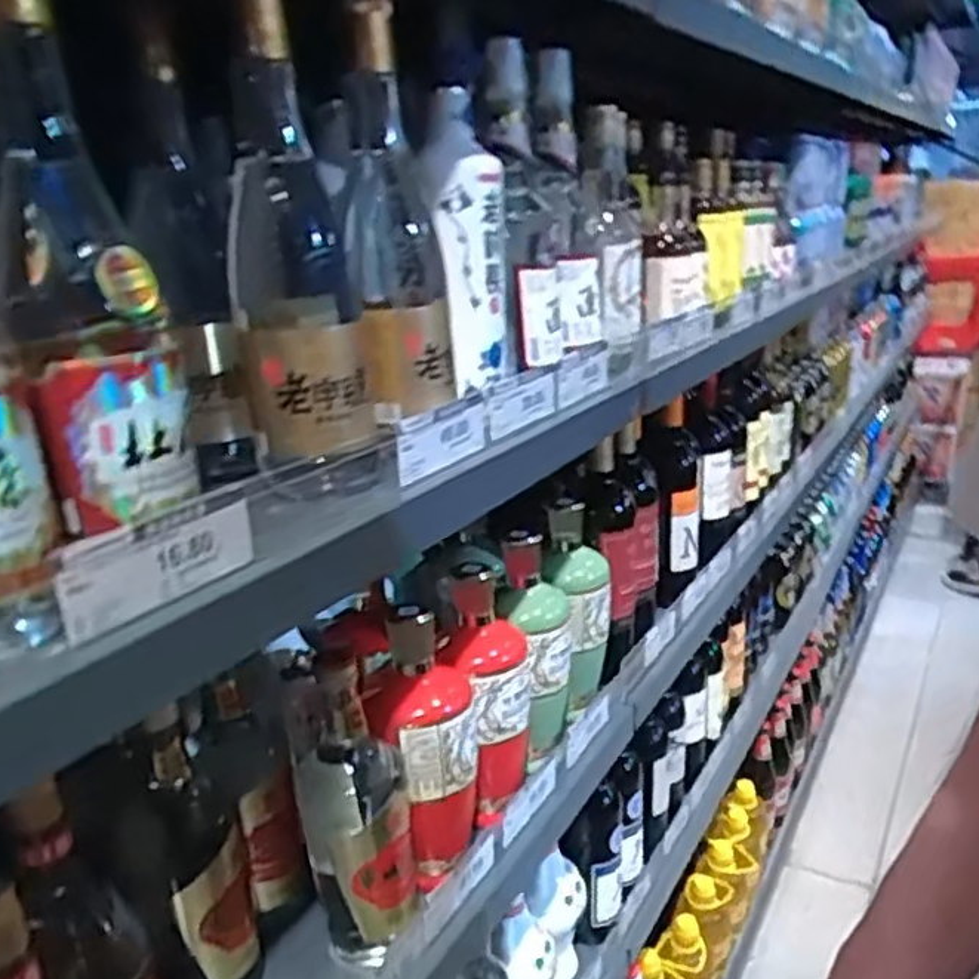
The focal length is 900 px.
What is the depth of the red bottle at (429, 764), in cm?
69.4
